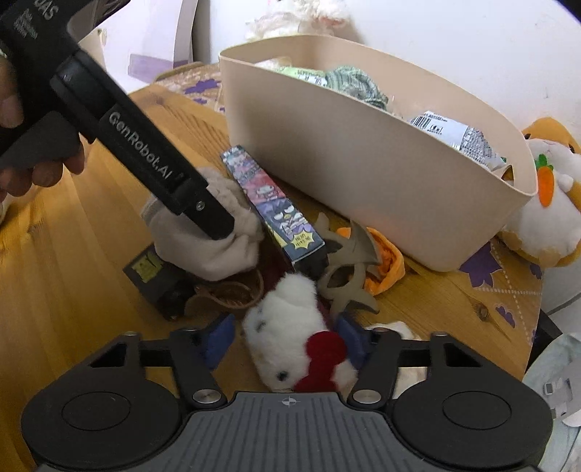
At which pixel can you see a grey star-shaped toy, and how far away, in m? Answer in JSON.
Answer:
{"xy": [349, 269], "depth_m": 0.203}

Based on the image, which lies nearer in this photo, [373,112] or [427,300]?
[373,112]

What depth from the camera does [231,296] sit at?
19.9 cm

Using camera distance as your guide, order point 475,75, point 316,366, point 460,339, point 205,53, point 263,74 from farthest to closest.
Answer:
1. point 205,53
2. point 475,75
3. point 460,339
4. point 263,74
5. point 316,366

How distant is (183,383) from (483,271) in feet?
1.035

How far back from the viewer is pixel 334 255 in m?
0.199

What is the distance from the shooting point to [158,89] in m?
0.435

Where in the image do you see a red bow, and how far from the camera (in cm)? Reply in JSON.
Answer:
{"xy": [326, 350], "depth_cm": 12.7}

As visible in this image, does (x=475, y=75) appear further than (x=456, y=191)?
Yes

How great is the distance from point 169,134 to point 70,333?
296mm

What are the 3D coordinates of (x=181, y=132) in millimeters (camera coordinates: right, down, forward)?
(-152, -184, 343)

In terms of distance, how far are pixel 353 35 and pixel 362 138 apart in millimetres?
333

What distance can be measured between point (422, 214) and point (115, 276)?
27.4 centimetres

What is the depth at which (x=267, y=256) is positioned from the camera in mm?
221

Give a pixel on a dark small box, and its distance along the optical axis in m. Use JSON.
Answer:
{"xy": [156, 280], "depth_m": 0.182}

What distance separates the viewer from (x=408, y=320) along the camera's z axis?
8.62 inches

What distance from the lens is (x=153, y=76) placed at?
614 millimetres

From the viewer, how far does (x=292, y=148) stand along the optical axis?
9.17 inches

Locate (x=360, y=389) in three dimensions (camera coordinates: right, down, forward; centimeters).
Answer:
(1.8, 3.2, 6.1)

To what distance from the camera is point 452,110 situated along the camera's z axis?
272 millimetres
